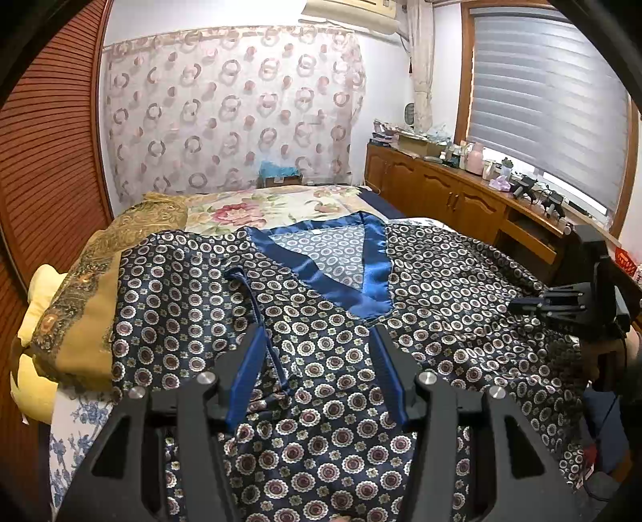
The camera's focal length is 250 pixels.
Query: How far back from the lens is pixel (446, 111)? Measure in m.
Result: Its depth is about 1.598 metres.
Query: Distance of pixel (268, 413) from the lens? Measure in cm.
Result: 15.0 centimetres.
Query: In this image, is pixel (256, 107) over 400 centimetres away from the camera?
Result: no
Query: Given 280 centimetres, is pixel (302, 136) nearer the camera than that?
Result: yes
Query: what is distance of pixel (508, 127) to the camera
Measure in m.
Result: Roughly 1.171 metres.
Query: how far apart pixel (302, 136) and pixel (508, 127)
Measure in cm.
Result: ~169.6 centimetres
